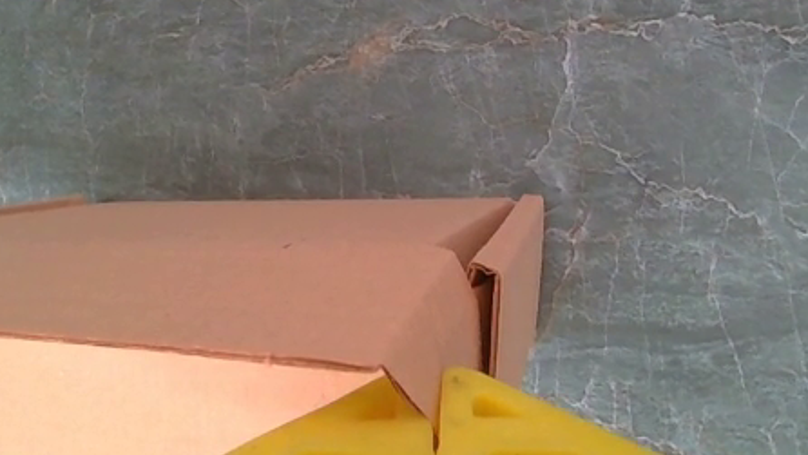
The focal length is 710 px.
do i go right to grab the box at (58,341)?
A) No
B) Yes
A
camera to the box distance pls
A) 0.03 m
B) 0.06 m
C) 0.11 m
C
